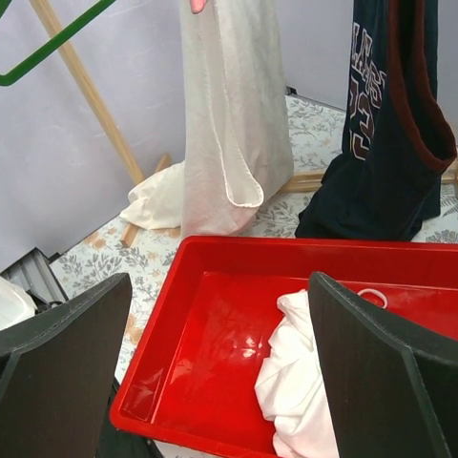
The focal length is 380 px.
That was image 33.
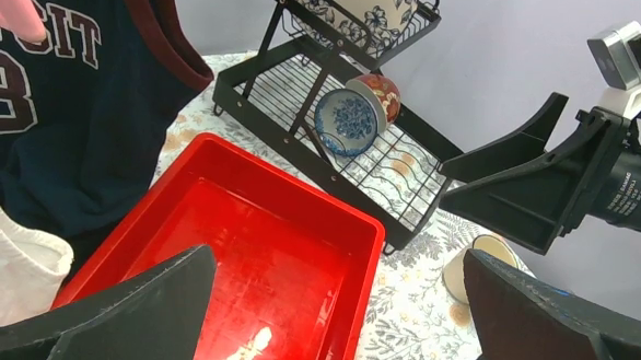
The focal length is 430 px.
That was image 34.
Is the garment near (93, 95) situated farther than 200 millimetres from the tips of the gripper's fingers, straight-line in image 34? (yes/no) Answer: Yes
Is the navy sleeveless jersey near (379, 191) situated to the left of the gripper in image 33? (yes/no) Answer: No
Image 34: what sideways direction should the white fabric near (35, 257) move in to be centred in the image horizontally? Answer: Right
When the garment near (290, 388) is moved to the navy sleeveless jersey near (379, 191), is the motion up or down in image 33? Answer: Up
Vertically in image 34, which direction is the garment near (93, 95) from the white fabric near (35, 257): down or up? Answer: Up
